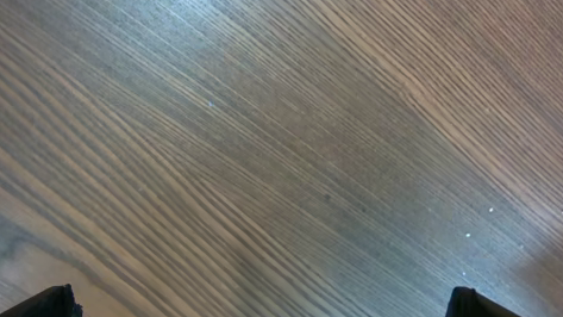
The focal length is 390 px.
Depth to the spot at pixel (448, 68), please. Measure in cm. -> 24.1 cm
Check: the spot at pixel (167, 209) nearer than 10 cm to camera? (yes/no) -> No
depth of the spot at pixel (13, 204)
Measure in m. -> 0.256 m
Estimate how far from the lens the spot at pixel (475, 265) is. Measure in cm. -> 27.0 cm
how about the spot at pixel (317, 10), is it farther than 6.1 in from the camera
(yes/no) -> Yes
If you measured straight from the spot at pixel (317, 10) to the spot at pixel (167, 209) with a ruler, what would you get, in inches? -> 6.3 in
